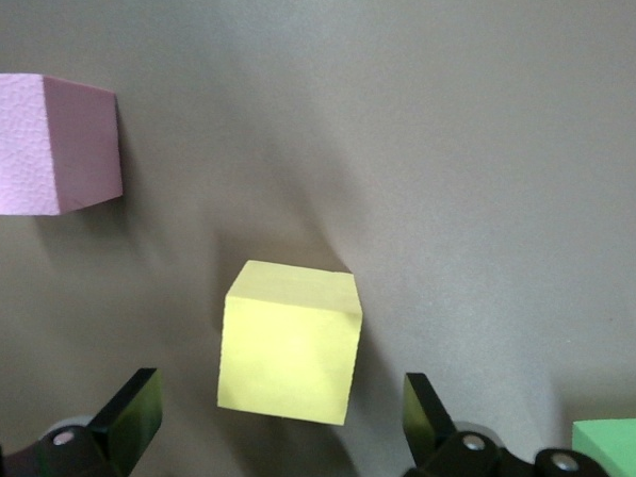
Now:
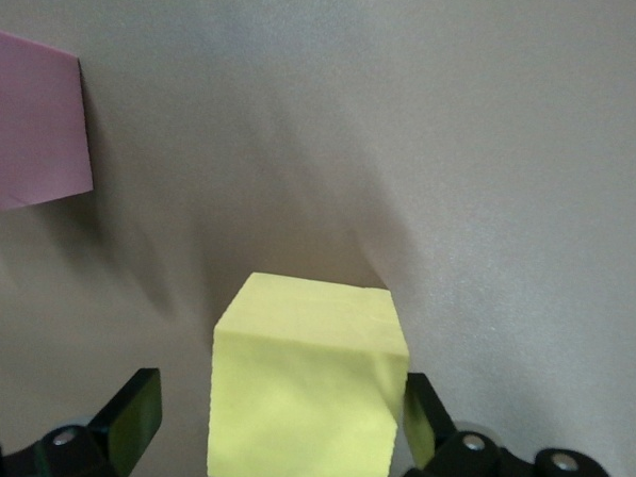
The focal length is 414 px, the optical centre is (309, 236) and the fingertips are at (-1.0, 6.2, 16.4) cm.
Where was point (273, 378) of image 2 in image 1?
[267, 331]
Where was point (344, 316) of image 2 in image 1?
[318, 290]
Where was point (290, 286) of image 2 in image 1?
[277, 270]
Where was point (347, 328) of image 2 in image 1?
[320, 297]
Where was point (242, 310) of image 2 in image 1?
[243, 285]
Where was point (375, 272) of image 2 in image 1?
[341, 260]
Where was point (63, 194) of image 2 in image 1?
[104, 198]
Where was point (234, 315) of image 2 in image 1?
[238, 288]
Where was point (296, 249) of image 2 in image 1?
[282, 243]
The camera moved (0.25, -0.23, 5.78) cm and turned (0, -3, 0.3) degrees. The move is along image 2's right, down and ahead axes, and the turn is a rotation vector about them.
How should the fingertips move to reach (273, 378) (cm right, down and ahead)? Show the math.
Same point in image 1: (267, 331)
Lens distortion: small
Without the rotation = (267, 331) rotated by (0, 3, -0.3) degrees = (289, 331)
Shift in y = 331 - 378 = -47 px
Pixels from centre = 331 - 236 = 95 px
Depth = (focal length * move down - pixels from centre * move ahead) / shift = (414 * (-0.23) - 95 * 5.78) / (-47) = (-95.22 - 549.1) / (-47) = -644.32 / (-47) = 13.7 cm
Right of the camera = (x - centre x) * depth / focal length = (273 - 309) * 13.7 / 414 = -1.2 cm
Down from the camera = (y - centre y) * depth / focal length = (378 - 236) * 13.7 / 414 = 4.7 cm
Offset = (right, down, depth) - fingertips = (-1.2, 4.7, 13.7) - (-1.0, 6.2, 16.4) = (-0.2, -1.5, -2.7) cm
Is that point where the fingertips would close? maybe
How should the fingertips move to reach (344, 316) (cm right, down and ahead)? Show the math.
Same point in image 1: (318, 290)
Lens distortion: small
Without the rotation = (318, 290) rotated by (0, 3, -0.3) degrees = (340, 290)
Shift in y = 290 - 316 = -26 px
Pixels from centre = 290 - 236 = 54 px
Depth = (focal length * move down - pixels from centre * move ahead) / shift = (414 * (-0.23) - 54 * 5.78) / (-26) = (-95.22 - 312.12) / (-26) = -407.34 / (-26) = 15.7 cm
Right of the camera = (x - centre x) * depth / focal length = (344 - 309) * 15.7 / 414 = 1.3 cm
Down from the camera = (y - centre y) * depth / focal length = (316 - 236) * 15.7 / 414 = 3.0 cm
Offset = (right, down, depth) - fingertips = (1.3, 3.0, 15.7) - (-1.0, 6.2, 16.4) = (2.3, -3.2, -0.7) cm
Is that point where the fingertips would close? no
